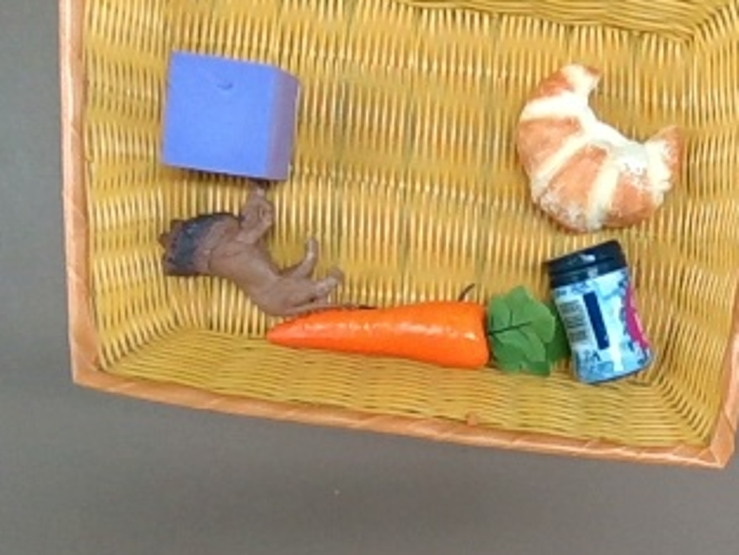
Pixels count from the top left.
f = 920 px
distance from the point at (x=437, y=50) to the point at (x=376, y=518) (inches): 12
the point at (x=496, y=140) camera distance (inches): 23
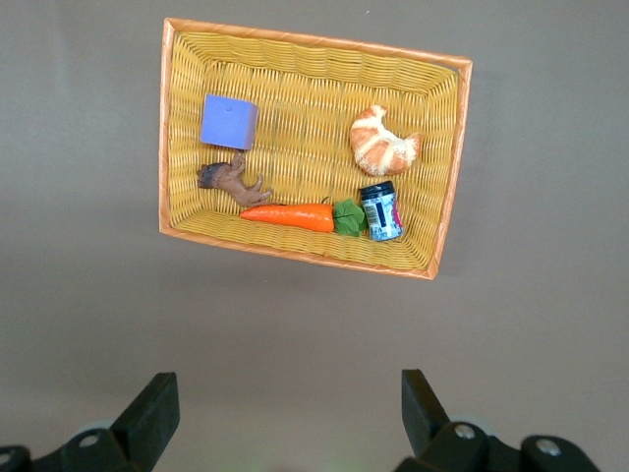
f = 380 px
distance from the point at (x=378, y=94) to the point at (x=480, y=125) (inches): 6
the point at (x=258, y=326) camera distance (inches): 24
